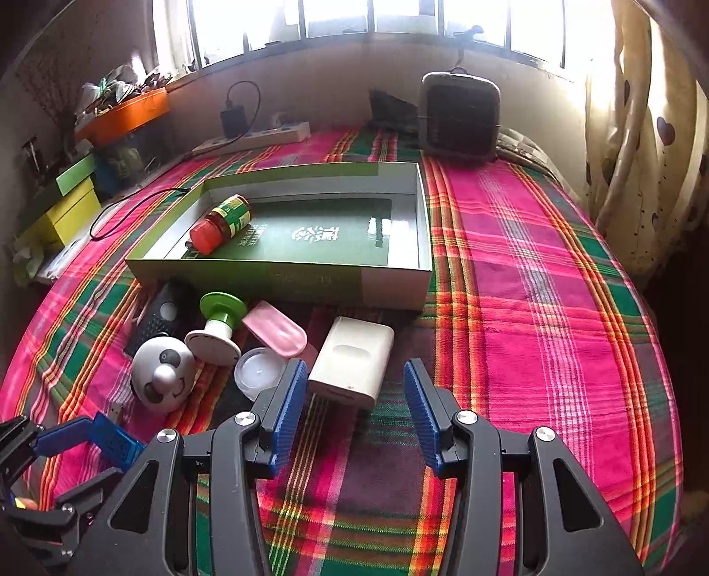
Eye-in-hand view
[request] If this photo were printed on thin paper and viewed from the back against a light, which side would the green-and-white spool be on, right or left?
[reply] Right
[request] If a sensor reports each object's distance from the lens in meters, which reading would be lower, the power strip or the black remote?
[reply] The black remote
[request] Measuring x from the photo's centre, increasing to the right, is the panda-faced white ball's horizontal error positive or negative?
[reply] Negative
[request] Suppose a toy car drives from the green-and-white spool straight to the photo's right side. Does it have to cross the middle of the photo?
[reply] Yes
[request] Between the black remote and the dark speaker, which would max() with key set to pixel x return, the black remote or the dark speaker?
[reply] The dark speaker
